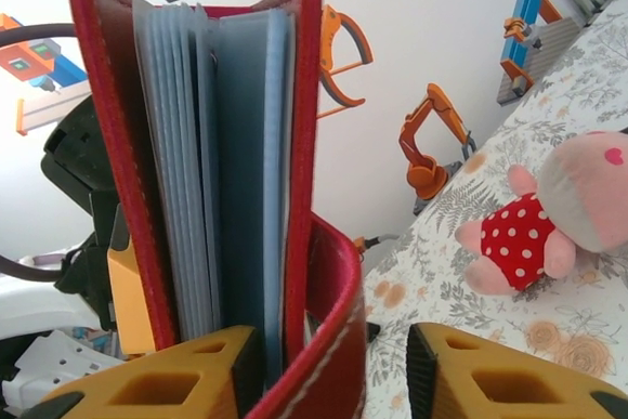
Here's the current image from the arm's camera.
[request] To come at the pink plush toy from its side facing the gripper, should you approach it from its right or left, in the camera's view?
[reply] left
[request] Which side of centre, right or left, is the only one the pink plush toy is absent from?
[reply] left
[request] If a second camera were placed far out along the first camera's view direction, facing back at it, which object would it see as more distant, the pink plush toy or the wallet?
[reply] the wallet
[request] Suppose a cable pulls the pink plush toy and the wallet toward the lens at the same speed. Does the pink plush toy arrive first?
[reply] no
